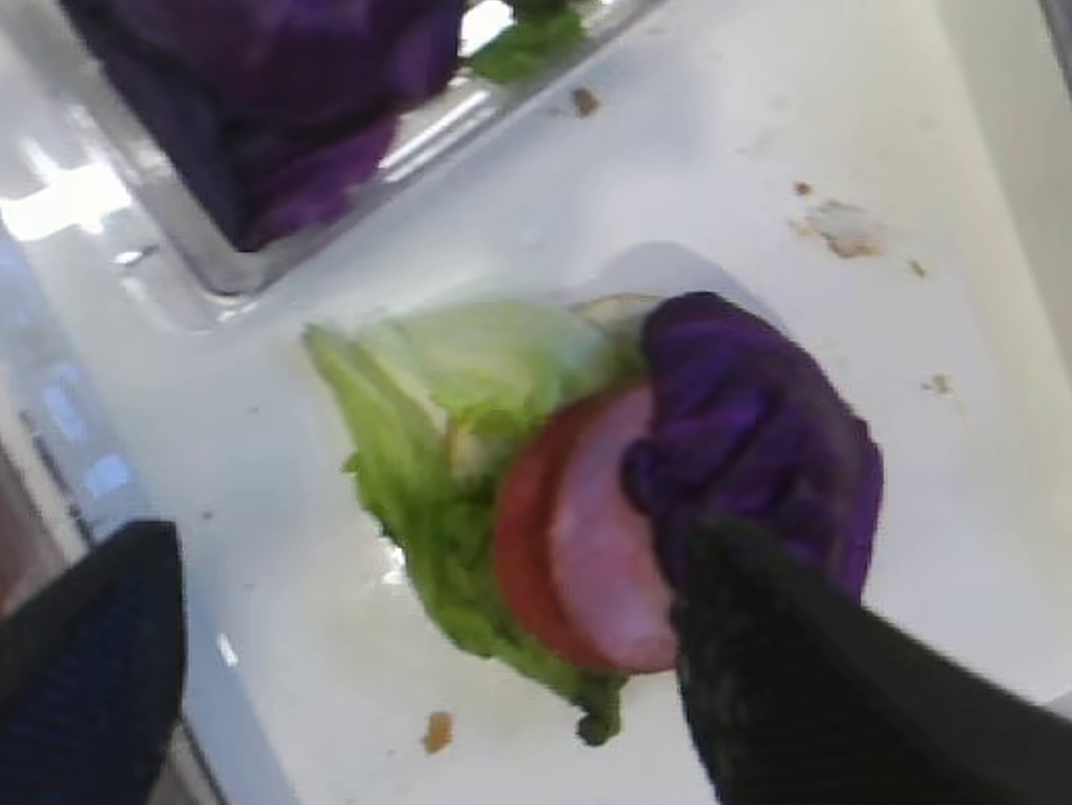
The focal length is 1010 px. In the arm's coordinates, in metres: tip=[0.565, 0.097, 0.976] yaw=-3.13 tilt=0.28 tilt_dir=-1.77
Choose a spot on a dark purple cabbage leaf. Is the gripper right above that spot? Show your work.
Dark purple cabbage leaf: pixel (758, 441)
Where the gripper would land: (395, 420)
Gap right in the picture ≈ 0.073 m
Gap up in the picture ≈ 0.001 m
Picture right, in the arm's axes = (cos(yaw), sin(yaw)) = (cos(-3.13), sin(-3.13)) = (-1.000, -0.012)
Picture up, in the arm's axes = (-sin(yaw), cos(yaw)) = (0.012, -1.000)
Move = gap right × picture right + gap up × picture up = 0.073 × (-1.000, -0.012) + 0.001 × (0.012, -1.000) = (-0.073, -0.002) m
Goal = tip + move = (0.565, 0.097) + (-0.073, -0.002) = (0.492, 0.095) m
Distance to move = √((-0.073)² + (-0.002)²) = 0.073 m
Lined up (within 0.02 m)? 0.073 ≥ 0.02, so no
